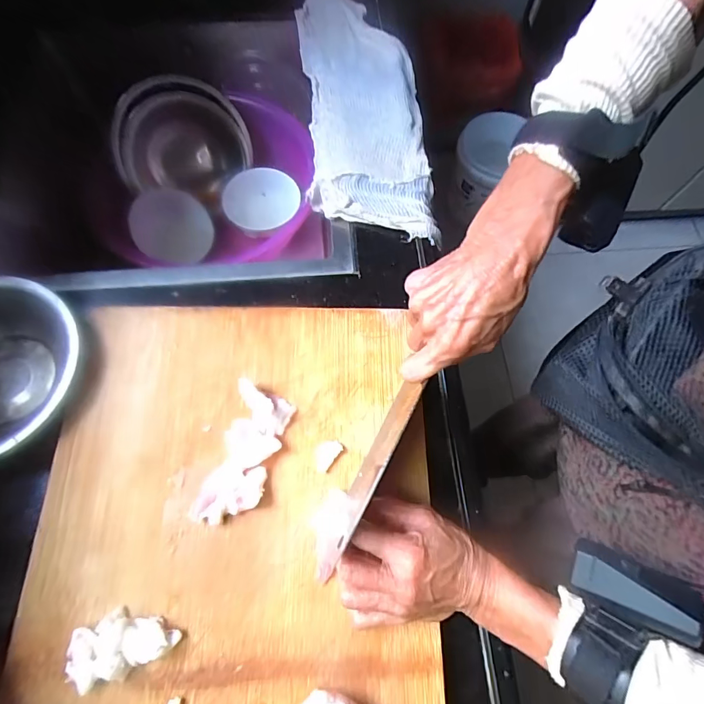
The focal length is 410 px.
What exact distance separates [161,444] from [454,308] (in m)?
0.28

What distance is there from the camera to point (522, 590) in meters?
0.30

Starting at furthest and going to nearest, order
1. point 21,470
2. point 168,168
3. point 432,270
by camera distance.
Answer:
point 168,168
point 21,470
point 432,270

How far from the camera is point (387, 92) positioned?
1.863 ft

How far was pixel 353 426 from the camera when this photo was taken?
38.3 cm

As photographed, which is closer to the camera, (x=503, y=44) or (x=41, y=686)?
(x=41, y=686)

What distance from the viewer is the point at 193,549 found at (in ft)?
1.13

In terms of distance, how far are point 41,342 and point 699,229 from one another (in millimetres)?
1948

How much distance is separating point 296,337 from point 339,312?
0.05 metres

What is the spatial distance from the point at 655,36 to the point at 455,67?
115.3cm

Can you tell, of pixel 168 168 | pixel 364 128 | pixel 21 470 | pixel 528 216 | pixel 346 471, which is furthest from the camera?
pixel 168 168

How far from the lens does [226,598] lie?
33.3 centimetres

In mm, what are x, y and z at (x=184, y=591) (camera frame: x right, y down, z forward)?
(-135, 194, 333)

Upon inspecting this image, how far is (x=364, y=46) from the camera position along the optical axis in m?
0.59

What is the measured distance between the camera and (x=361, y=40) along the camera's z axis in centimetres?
58.8

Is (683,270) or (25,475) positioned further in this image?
(25,475)

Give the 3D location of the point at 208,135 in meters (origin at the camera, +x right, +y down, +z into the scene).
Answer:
(-0.242, -0.365, 0.696)

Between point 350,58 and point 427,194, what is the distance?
258mm

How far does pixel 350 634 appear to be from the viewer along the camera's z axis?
32.6cm

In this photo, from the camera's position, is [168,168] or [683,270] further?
[168,168]

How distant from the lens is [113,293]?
18.06 inches

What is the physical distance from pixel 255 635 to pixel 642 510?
1.010 feet

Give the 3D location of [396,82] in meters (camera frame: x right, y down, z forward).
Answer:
(0.062, -0.377, 0.578)
